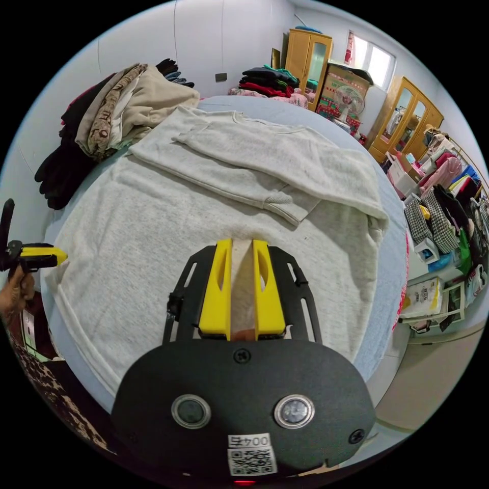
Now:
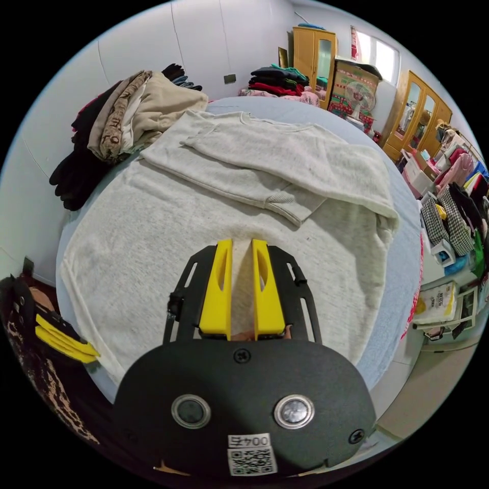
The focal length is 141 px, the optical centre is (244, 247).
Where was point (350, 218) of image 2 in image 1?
[343, 218]
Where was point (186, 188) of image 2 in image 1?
[180, 185]
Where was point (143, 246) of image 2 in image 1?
[135, 247]
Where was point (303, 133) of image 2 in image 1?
[296, 135]
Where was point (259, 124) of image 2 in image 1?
[252, 124]
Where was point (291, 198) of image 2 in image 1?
[288, 199]
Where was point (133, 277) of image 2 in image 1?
[125, 281]
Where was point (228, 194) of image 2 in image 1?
[226, 193]
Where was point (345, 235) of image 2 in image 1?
[338, 234]
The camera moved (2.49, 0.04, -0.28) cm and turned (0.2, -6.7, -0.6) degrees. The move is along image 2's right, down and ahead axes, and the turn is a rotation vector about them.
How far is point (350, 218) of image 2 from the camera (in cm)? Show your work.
In image 1: (343, 218)
Lens distortion: too large to triangulate
Depth ≈ 21.0 cm
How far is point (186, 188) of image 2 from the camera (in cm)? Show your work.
In image 1: (180, 185)
Lens distortion: too large to triangulate
Depth ≈ 26.9 cm
